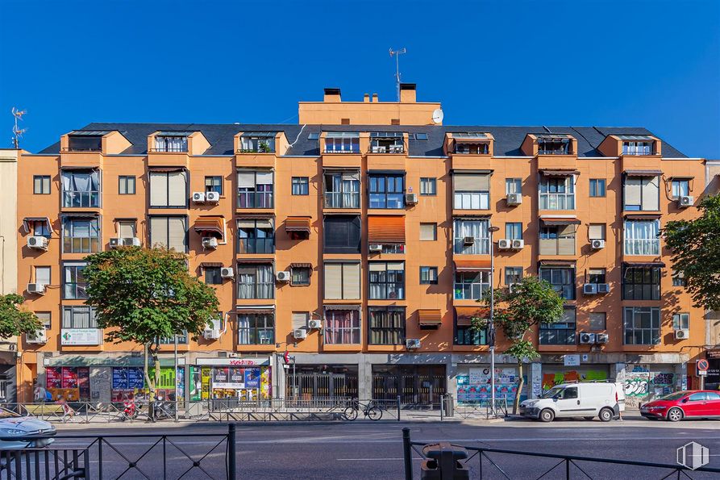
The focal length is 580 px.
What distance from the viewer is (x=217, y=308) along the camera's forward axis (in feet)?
97.5

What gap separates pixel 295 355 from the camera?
108ft

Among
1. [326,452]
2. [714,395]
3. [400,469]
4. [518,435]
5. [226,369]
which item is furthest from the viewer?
[226,369]

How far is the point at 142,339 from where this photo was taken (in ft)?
82.9

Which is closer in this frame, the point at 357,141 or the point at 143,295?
the point at 143,295

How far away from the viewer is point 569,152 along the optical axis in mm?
34344

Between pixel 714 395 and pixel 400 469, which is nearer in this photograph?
pixel 400 469

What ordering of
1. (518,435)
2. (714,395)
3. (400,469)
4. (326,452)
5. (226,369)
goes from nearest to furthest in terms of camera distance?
(400,469) < (326,452) < (518,435) < (714,395) < (226,369)

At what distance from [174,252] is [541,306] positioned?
60.7 ft

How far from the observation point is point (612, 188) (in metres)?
33.9

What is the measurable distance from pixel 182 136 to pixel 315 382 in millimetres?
16414

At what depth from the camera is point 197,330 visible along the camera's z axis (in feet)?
90.8

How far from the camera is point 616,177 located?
34.0 metres

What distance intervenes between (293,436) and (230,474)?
10.7 metres

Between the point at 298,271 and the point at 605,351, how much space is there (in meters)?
18.3

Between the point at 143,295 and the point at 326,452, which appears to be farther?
the point at 143,295

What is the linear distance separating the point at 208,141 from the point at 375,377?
1851 centimetres

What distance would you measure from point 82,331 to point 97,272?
8573mm

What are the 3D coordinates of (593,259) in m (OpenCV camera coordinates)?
(13.60, 1.13, 33.56)

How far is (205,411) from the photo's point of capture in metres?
26.2

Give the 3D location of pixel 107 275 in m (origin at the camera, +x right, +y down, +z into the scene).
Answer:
(-10.94, 1.54, 25.02)

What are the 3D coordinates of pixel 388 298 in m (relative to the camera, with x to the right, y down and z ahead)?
(1.64, 3.41, 33.47)

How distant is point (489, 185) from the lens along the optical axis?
3388 centimetres
